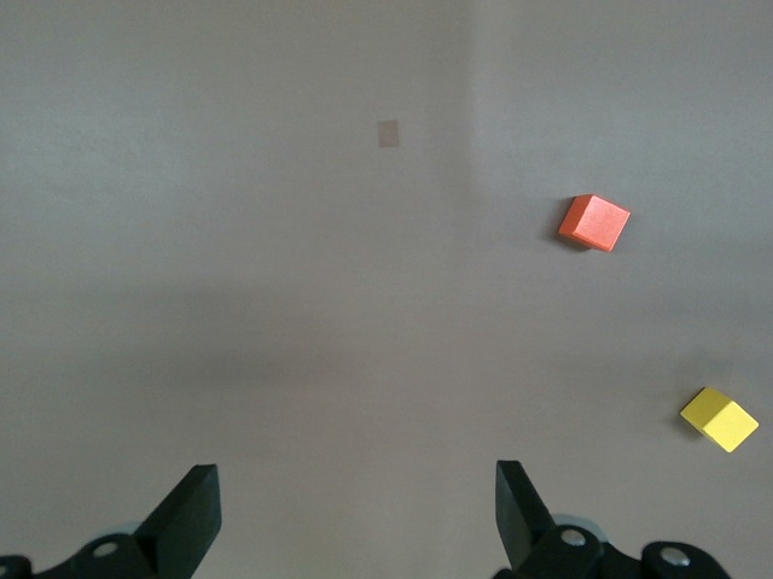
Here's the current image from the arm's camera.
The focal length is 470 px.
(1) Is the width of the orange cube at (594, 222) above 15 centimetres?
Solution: Nope
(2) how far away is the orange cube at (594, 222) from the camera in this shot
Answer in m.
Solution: 0.516 metres, roughly.
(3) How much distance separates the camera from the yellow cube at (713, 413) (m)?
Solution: The camera is 0.559 metres from the yellow cube at (713, 413).
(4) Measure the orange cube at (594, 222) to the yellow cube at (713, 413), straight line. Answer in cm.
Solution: roughly 27.9 centimetres
